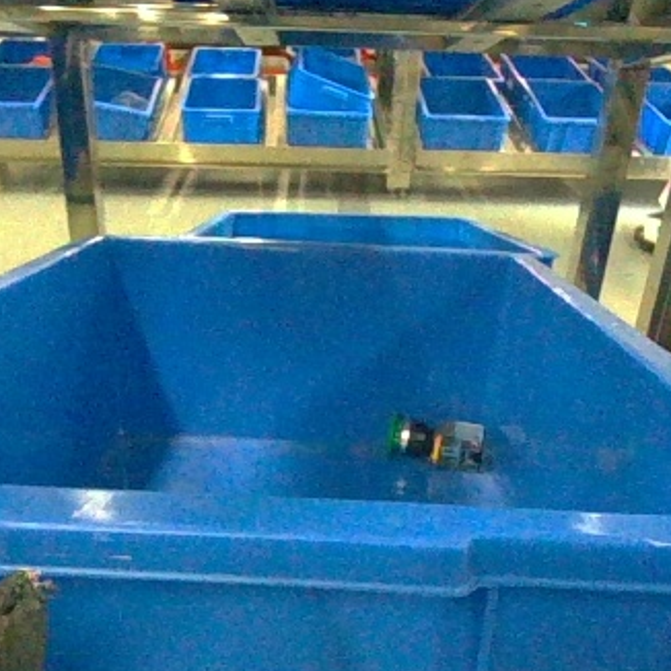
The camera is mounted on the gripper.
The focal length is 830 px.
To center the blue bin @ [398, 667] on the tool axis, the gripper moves 0.01 metres to the right and 0.11 metres down.
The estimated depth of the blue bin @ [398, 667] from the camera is 0.23 metres.
